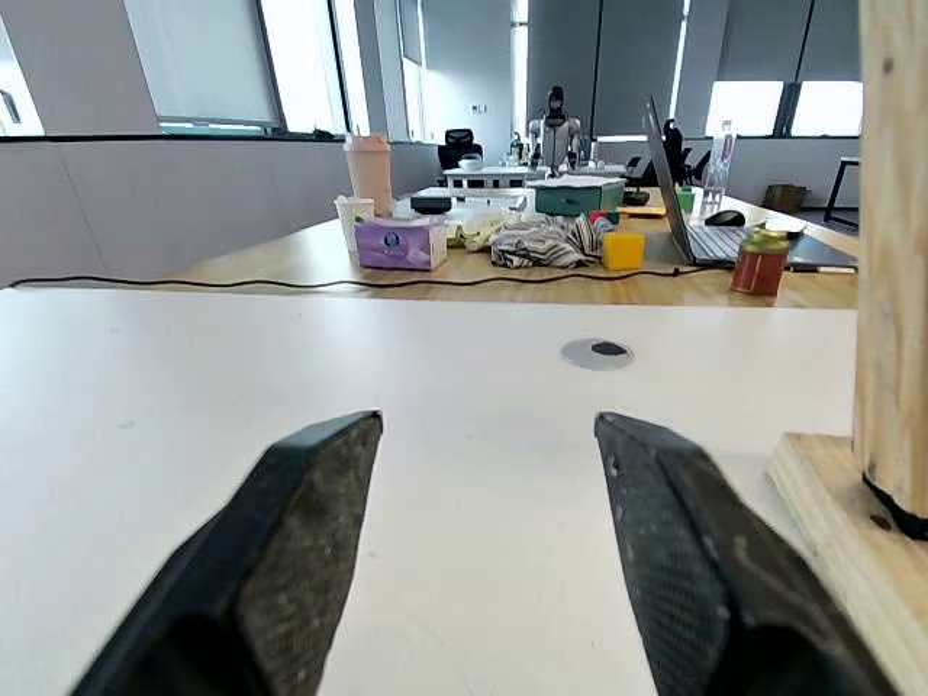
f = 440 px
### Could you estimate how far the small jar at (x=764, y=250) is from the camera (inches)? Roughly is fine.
It's 20 inches away.

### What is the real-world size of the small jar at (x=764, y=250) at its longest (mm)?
73 millimetres, roughly.

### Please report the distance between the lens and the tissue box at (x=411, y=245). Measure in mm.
It's roughly 679 millimetres from the lens.

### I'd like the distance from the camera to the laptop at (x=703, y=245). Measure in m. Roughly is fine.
Approximately 0.72 metres.

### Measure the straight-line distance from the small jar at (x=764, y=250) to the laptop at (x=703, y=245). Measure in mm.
Roughly 235 millimetres.

